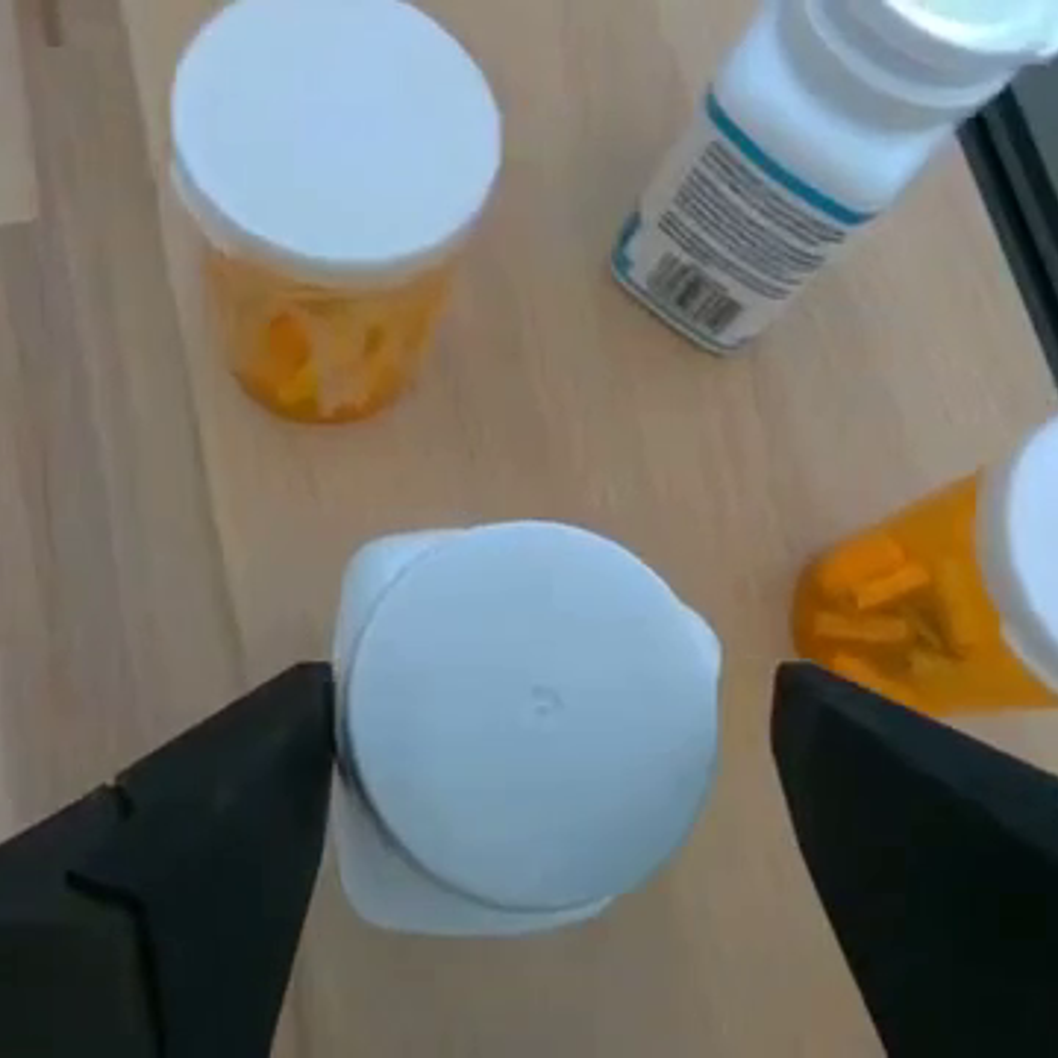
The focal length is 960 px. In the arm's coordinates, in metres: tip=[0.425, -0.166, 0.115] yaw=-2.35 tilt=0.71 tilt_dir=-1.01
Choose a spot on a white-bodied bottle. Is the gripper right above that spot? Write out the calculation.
White-bodied bottle: pixel (527, 715)
Where the gripper would land: (568, 692)
Gap right in the picture ~ -0.009 m
Gap up in the picture ~ -0.004 m
Picture right, in the arm's axes = (cos(yaw), sin(yaw)) = (cos(-2.35), sin(-2.35)) = (-0.703, -0.711)
Picture up, in the arm's axes = (-sin(yaw), cos(yaw)) = (0.711, -0.703)
Move = gap right * picture right + gap up * picture up = -0.009 * (-0.703, -0.711) + (-0.004) * (0.711, -0.703) = (0.003, 0.009) m
Goal = tip + move = (0.425, -0.166) + (0.003, 0.009) = (0.428, -0.157) m
Distance to move = sqrt(0.003**2 + 0.009**2) = 0.009 m
Lined up (within 0.02 m)? 0.009 < 0.02, so yes
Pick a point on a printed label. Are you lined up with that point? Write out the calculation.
Printed label: pixel (745, 227)
Where the gripper would land: (568, 692)
Gap right in the picture ~ 0.043 m
Gap up in the picture ~ 0.089 m
Picture right, in the arm's axes = (cos(yaw), sin(yaw)) = (cos(-2.35), sin(-2.35)) = (-0.703, -0.711)
Picture up, in the arm's axes = (-sin(yaw), cos(yaw)) = (0.711, -0.703)
Move = gap right * picture right + gap up * picture up = 0.043 * (-0.703, -0.711) + 0.089 * (0.711, -0.703) = (0.033, -0.093) m
Goal = tip + move = (0.425, -0.166) + (0.033, -0.093) = (0.458, -0.259) m
Distance to move = sqrt(0.033**2 + (-0.093)**2) = 0.099 m
Lined up (within 0.02 m)? 0.099 >= 0.02, so no
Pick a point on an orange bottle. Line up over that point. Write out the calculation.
Orange bottle: pixel (330, 201)
Where the gripper would land: (568, 692)
Gap right in the picture ~ -0.030 m
Gap up in the picture ~ 0.065 m
Picture right, in the arm's axes = (cos(yaw), sin(yaw)) = (cos(-2.35), sin(-2.35)) = (-0.703, -0.711)
Picture up, in the arm's axes = (-sin(yaw), cos(yaw)) = (0.711, -0.703)
Move = gap right * picture right + gap up * picture up = -0.030 * (-0.703, -0.711) + 0.065 * (0.711, -0.703) = (0.067, -0.024) m
Goal = tip + move = (0.425, -0.166) + (0.067, -0.024) = (0.492, -0.190) m
Distance to move = sqrt(0.067**2 + (-0.024)**2) = 0.071 m
Lined up before moving (within 0.02 m)? 0.071 >= 0.02, so no
